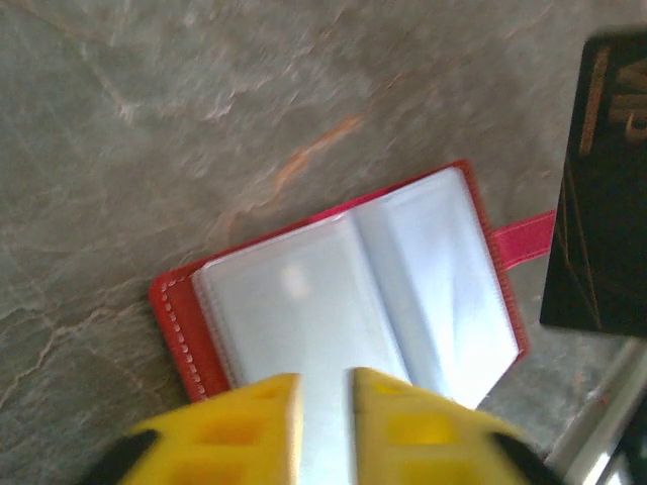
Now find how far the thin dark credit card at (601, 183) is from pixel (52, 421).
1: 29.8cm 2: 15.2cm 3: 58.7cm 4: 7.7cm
2: 15.2cm
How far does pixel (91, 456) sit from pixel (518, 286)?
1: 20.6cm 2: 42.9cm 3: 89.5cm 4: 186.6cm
1: 20.6cm
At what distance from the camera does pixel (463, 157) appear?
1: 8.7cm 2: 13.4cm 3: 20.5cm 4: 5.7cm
3: 20.5cm
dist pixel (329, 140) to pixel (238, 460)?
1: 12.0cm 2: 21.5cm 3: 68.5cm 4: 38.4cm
1: 12.0cm
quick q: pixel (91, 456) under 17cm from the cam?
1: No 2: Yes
2: Yes
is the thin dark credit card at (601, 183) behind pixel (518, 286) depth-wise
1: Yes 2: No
2: No
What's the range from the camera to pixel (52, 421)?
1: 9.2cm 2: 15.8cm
1: 9.2cm
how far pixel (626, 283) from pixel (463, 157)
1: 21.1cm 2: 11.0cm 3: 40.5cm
2: 11.0cm
